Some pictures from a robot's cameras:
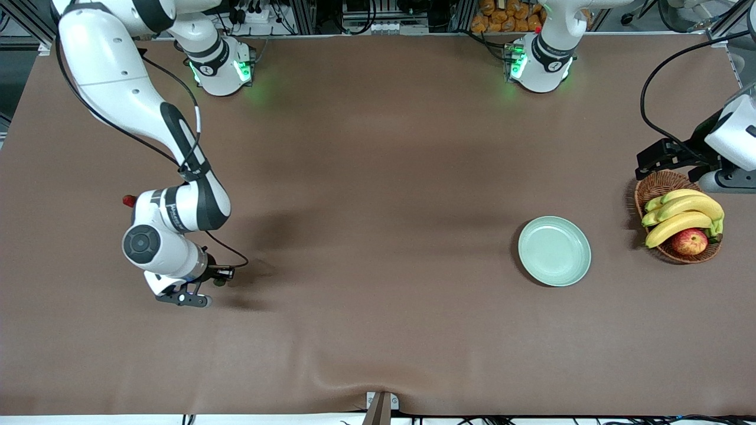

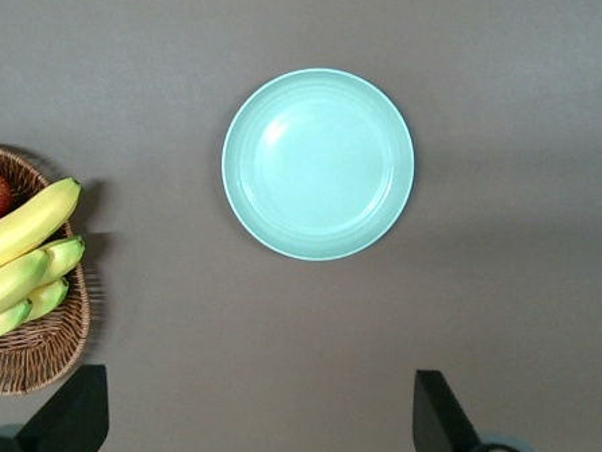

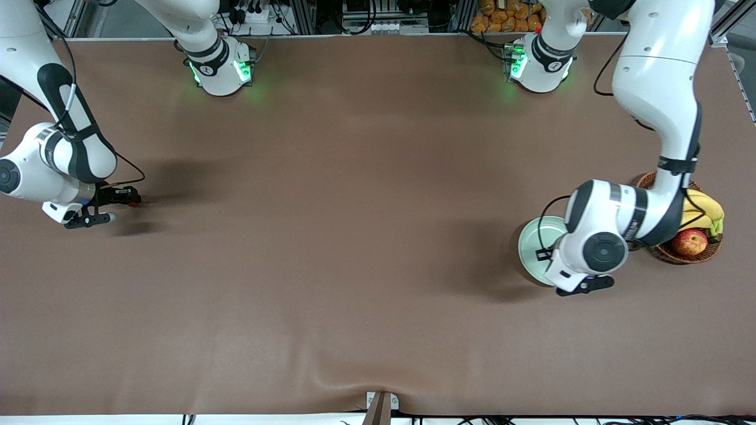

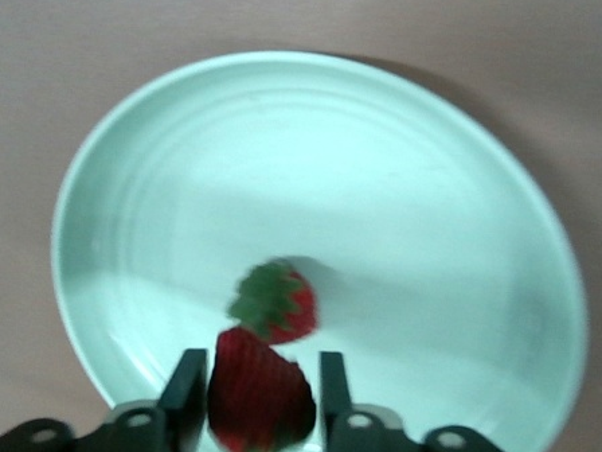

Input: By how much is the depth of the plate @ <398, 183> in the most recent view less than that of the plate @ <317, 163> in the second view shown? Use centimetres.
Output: 37.3
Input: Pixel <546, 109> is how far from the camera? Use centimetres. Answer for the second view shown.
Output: 54.7
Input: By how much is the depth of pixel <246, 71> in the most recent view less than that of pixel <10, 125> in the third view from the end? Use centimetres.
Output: 38.5
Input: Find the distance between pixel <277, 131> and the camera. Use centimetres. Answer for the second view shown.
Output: 54.7
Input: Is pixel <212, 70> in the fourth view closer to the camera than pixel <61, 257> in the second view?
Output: Yes.
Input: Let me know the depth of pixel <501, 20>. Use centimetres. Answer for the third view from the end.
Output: 53.0
